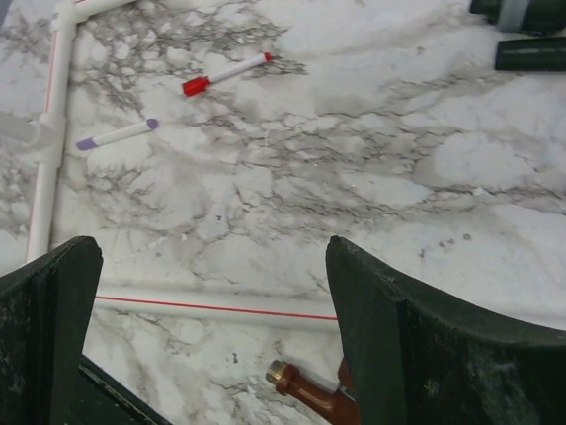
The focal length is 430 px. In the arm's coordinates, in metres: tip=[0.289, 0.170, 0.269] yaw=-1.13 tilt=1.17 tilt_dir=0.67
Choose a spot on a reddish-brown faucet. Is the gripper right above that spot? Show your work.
Reddish-brown faucet: pixel (333, 404)
Spot straight below the gripper: (361, 275)
Gap right in the picture ≈ -0.026 m
Gap up in the picture ≈ -0.102 m
Picture right, in the arm's axes = (cos(yaw), sin(yaw)) = (cos(-1.13), sin(-1.13)) = (0.427, -0.904)
Picture up, in the arm's axes = (-sin(yaw), cos(yaw)) = (0.904, 0.427)
Move = gap right × picture right + gap up × picture up = -0.026 × (0.427, -0.904) + (-0.102) × (0.904, 0.427) = (-0.103, -0.020) m
New position = tip + move = (0.289, 0.170) + (-0.103, -0.020) = (0.186, 0.150) m
Length of the move = √((-0.103)² + (-0.020)²) = 0.105 m
Lined up (within 0.02 m)? 0.105 ≥ 0.02, so no
